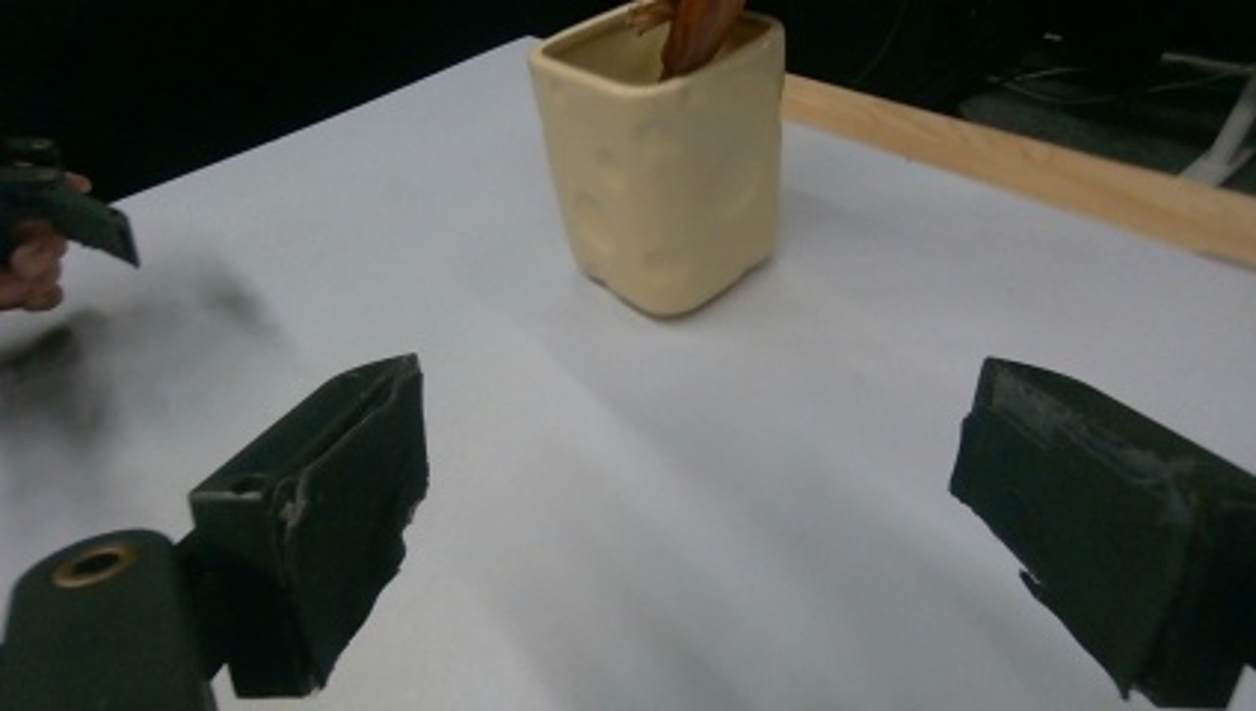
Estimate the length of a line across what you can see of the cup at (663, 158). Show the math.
Actual span ≈ 9.8 cm
Endpoints: (549, 158), (780, 158)
Span in pixels = 780 − 549 = 231 px
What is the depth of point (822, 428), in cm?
24.6
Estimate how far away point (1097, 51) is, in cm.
153.2
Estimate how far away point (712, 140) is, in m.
0.244
